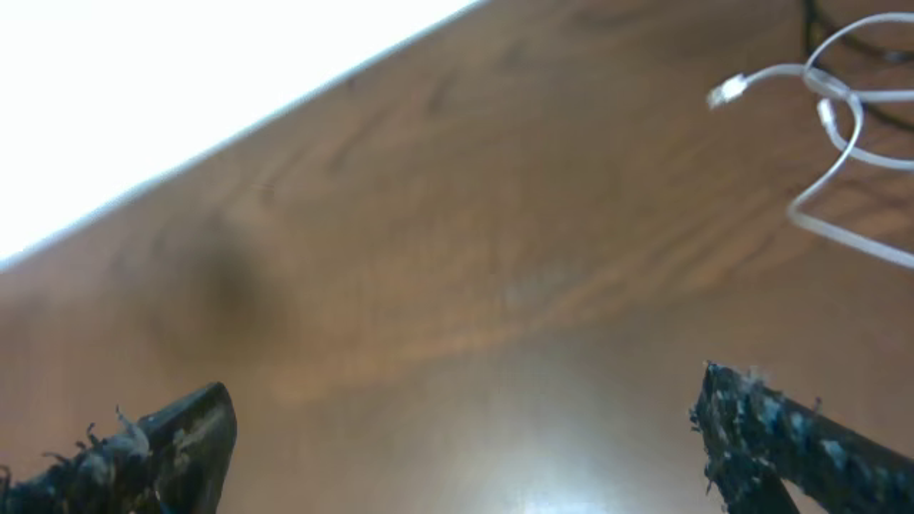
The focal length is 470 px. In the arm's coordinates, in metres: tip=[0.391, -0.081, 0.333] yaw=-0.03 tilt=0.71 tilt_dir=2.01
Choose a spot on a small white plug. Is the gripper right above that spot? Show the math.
Small white plug: pixel (721, 94)
Going straight down, the gripper lands at: (594, 365)
Gap right in the image: about 0.118 m
Gap up in the image: about 0.230 m
Image right, in the arm's axes = (cos(yaw), sin(yaw)) = (cos(-0.03), sin(-0.03)) = (1.000, -0.030)
Image up, in the arm's axes = (-sin(yaw), cos(yaw)) = (0.030, 1.000)
Move = gap right * image right + gap up * image up = 0.118 * (1.000, -0.030) + 0.230 * (0.030, 1.000) = (0.125, 0.226) m
New position = tip + move = (0.391, -0.081) + (0.125, 0.226) = (0.516, 0.145) m
Distance to move = sqrt(0.125^2 + 0.226^2) = 0.258 m
Lined up (within 0.02 m)? 0.258 >= 0.02, so no
